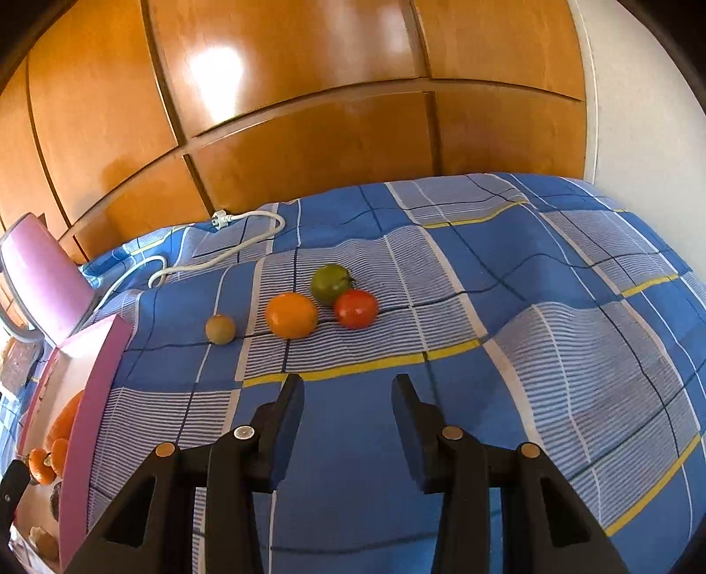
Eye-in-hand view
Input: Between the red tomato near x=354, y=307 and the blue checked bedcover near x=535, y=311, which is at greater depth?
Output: That would be the red tomato.
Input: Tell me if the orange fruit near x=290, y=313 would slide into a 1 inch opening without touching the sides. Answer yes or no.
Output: No.
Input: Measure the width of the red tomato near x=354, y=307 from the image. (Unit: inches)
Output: Looks like 1.2 inches.
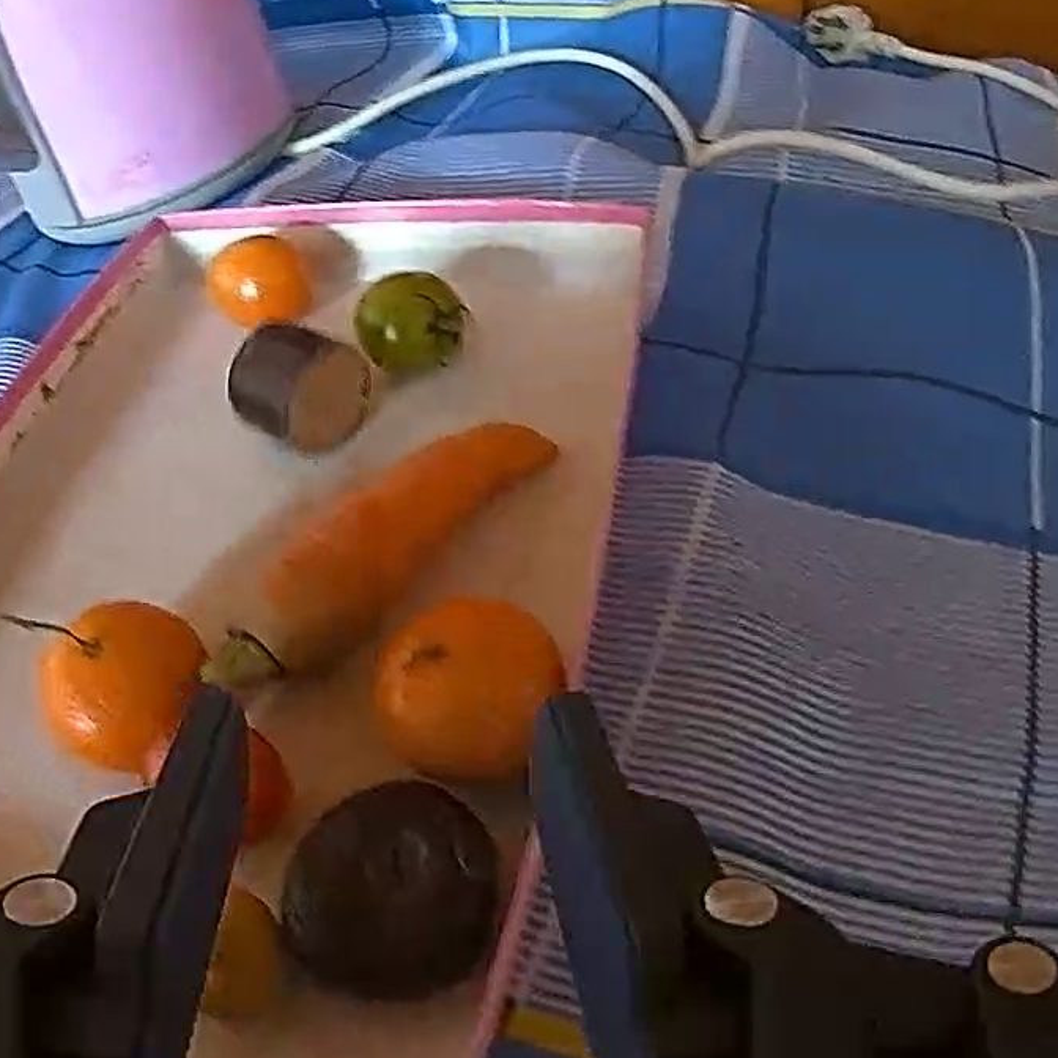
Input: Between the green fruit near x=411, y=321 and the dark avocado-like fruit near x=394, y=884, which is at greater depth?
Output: That would be the green fruit.
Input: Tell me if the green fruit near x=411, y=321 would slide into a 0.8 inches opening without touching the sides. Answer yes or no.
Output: No.
